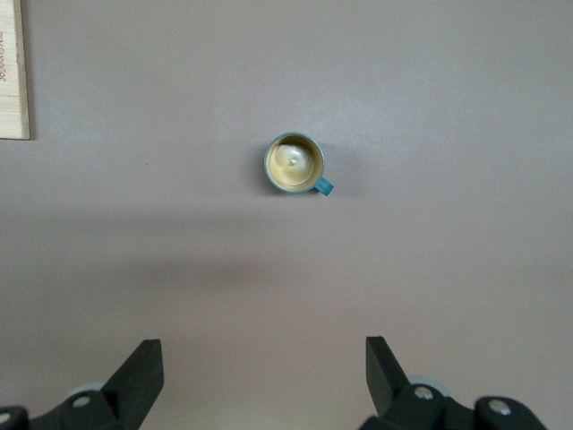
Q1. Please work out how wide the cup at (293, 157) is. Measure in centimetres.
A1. About 9.0 centimetres.

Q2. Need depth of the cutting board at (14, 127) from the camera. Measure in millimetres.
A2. That's 531 millimetres.

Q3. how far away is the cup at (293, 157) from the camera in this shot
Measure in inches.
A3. About 22.0 inches from the camera.

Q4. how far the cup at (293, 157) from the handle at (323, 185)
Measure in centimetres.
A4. I get 7.0 centimetres.

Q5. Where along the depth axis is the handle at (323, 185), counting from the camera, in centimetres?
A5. It's roughly 54.0 centimetres from the lens.

